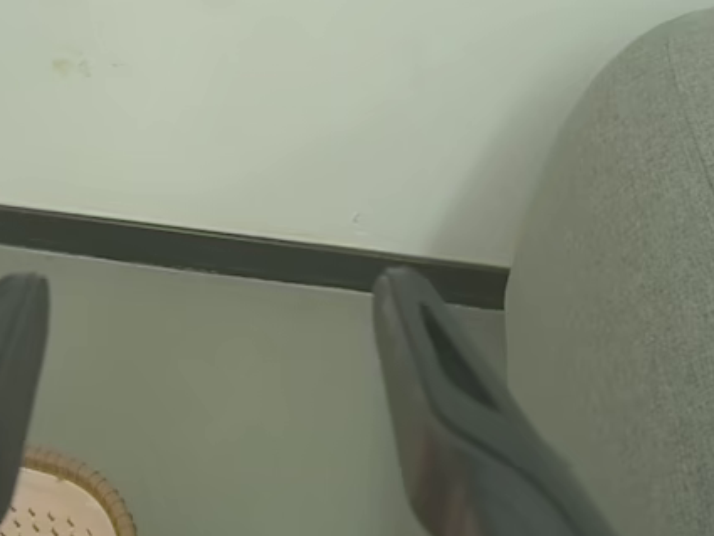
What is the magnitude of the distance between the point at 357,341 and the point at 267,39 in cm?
25.7

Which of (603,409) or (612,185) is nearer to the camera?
(603,409)

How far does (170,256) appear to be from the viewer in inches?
29.17

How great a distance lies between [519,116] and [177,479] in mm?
361

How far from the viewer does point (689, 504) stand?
27.9cm

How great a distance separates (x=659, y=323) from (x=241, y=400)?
0.39 metres

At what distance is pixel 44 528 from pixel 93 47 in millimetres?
354

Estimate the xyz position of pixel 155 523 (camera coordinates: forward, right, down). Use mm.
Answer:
(569, -143, 181)

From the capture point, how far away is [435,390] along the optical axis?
0.295 feet

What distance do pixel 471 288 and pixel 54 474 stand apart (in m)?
0.40

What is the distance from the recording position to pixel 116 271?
745 millimetres

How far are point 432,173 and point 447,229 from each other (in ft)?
0.18

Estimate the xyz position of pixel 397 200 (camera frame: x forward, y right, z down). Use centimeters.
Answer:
(67.2, 3.1, -5.5)

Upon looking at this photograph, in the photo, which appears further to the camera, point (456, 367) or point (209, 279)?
point (209, 279)

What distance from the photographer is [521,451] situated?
8.3 centimetres

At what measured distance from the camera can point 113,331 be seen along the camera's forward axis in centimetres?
69.4

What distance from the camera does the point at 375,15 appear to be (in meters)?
0.57

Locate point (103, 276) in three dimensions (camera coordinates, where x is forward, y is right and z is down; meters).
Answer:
(0.741, -0.235, 0.007)

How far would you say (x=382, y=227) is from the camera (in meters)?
0.69

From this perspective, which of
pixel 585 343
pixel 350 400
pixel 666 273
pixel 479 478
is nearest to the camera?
pixel 479 478

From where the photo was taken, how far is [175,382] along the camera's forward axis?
2.166 feet

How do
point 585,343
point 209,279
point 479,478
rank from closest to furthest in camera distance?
point 479,478, point 585,343, point 209,279
